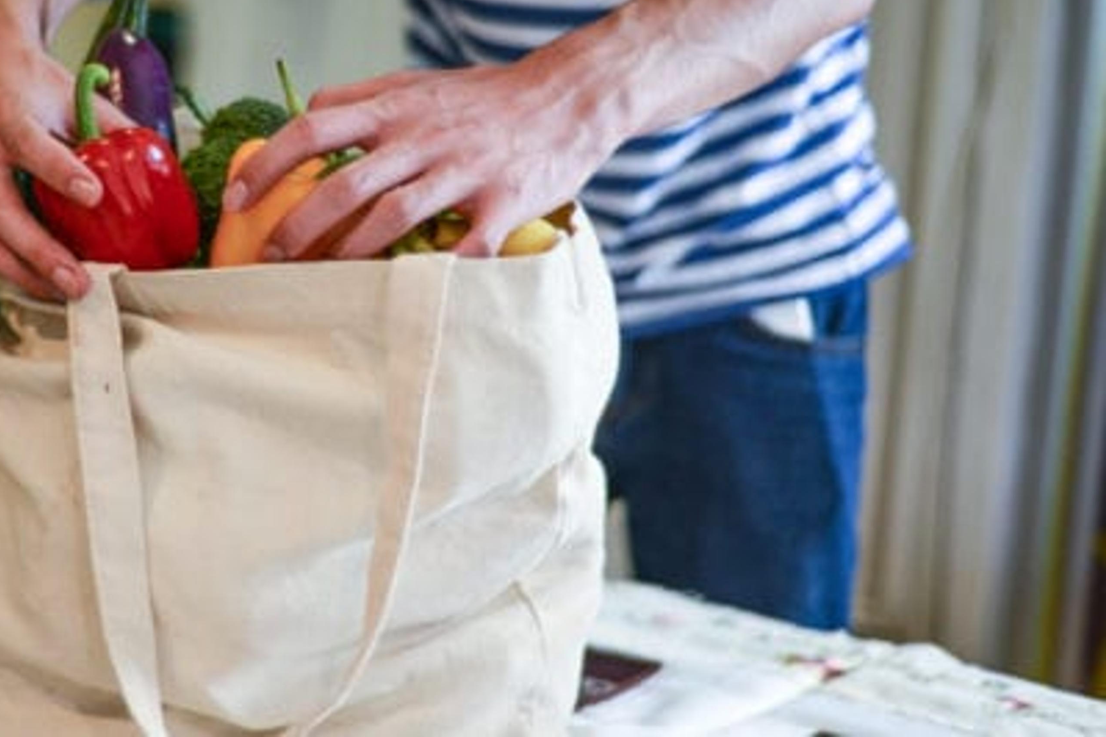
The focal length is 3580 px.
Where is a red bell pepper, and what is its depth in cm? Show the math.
Pixel: (127, 194)
Opposite edges: (79, 71), (157, 269)
Size in pixels = sqrt((157 - 79)**2 + (269 - 71)**2) = 213 px
Real size ~ 11.7 cm
Distance = focal length * real size / size in pixels = 3580 * 11.7 / 213 = 196.6 cm
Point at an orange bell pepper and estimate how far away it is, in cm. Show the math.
Pixel: (264, 212)
Opposite edges: (219, 265), (312, 157)
Size in pixels = sqrt((312 - 219)**2 + (265 - 157)**2) = 143 px
Real size ~ 7.8 cm
Distance = focal length * real size / size in pixels = 3580 * 7.8 / 143 = 195.3 cm
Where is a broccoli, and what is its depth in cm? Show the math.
Pixel: (224, 149)
Opposite edges: (202, 246), (255, 98)
Size in pixels = sqrt((255 - 202)**2 + (246 - 98)**2) = 157 px
Real size ~ 8.9 cm
Distance = focal length * real size / size in pixels = 3580 * 8.9 / 157 = 202.9 cm
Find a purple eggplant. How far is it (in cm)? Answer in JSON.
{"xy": [136, 58], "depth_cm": 212.3}
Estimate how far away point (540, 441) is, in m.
1.896
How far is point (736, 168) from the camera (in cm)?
261.0
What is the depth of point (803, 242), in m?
2.628
